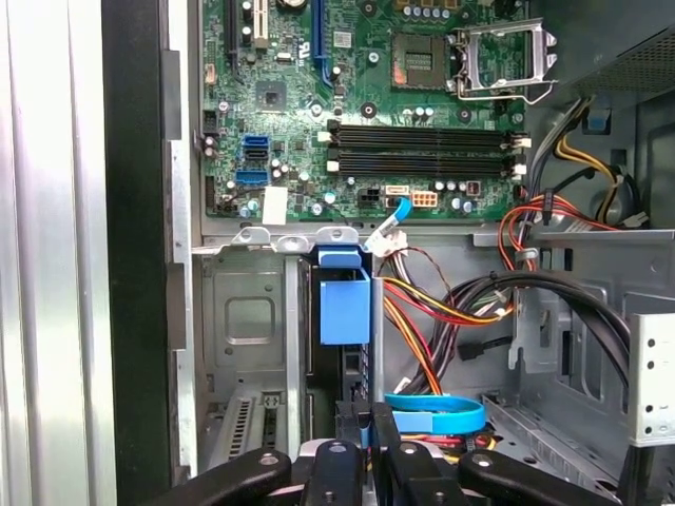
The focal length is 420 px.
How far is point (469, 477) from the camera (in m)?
0.099
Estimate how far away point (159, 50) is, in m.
0.142
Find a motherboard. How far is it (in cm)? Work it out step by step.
Position in the image: (331, 105)
Edge pixels: (201, 111), (523, 111)
Span in pixels = 523 − 201 = 322 px
Real span ≈ 24.0 cm
Depth = focal length × real span / span in pixels = 420 × 24.0 / 322 = 31.3 cm
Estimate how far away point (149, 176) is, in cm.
14.3
